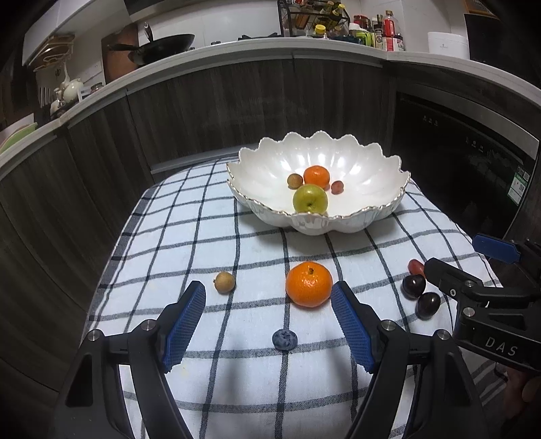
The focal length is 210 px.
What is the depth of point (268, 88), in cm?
57.9
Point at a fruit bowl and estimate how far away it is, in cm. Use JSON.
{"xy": [374, 180], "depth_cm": 32.7}
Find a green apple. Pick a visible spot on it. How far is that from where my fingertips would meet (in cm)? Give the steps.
Where the fingertips would meet: pixel (267, 283), depth ≈ 13.1 cm
Green apple: pixel (308, 199), depth ≈ 26.3 cm
Forward = object depth − fingertip depth = 26.3 − 13.1 = 13.2 cm
Right of the fingertips ≈ 5.4 cm
Down from the fingertips ≈ -7.4 cm
Distance = √(forward² + right² + down²) = √(13.2² + 5.4² + (-7.4)²) = 16.1 cm
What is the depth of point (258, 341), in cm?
17.3
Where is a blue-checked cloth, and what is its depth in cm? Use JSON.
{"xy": [233, 386], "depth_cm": 14.0}
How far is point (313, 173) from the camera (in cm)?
32.6
